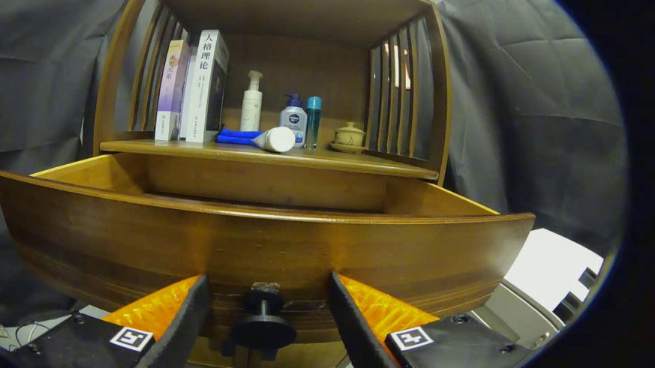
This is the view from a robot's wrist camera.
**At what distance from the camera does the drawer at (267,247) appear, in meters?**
0.130 m

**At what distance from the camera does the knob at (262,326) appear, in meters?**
0.104 m

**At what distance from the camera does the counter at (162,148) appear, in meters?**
0.275 m

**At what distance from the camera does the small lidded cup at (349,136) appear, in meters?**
0.581 m

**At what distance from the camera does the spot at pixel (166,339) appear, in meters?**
0.059 m

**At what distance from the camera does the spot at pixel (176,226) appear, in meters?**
0.114 m

